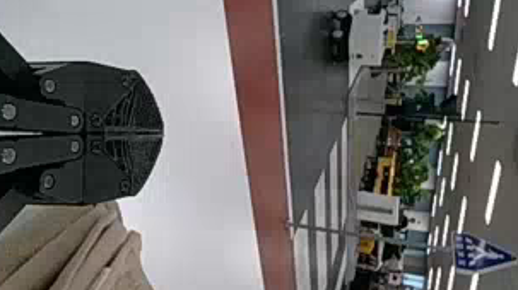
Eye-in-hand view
what depth is the blue sign near (x=481, y=258) at
a. 5 feet
b. 20 feet
c. 10 feet
c
